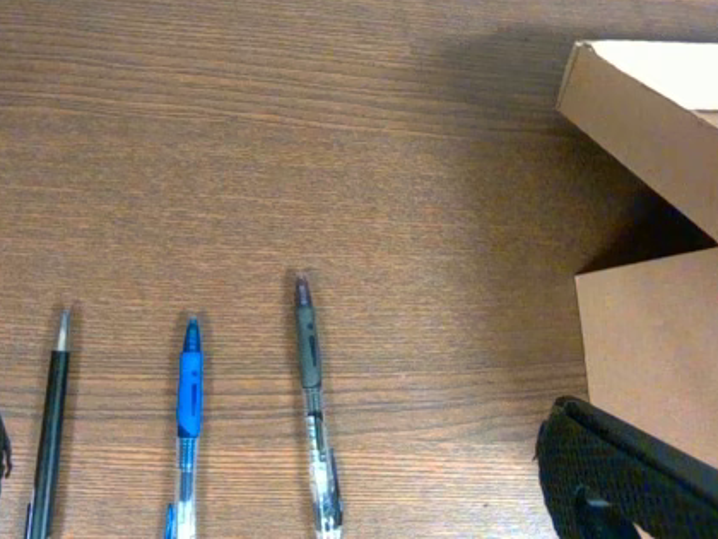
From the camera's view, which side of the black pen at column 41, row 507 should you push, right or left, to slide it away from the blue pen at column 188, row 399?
right
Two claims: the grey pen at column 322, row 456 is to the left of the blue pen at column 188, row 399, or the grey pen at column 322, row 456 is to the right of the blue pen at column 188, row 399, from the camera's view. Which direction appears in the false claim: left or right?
left
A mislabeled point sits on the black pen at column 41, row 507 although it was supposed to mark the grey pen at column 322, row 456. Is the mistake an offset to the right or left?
left
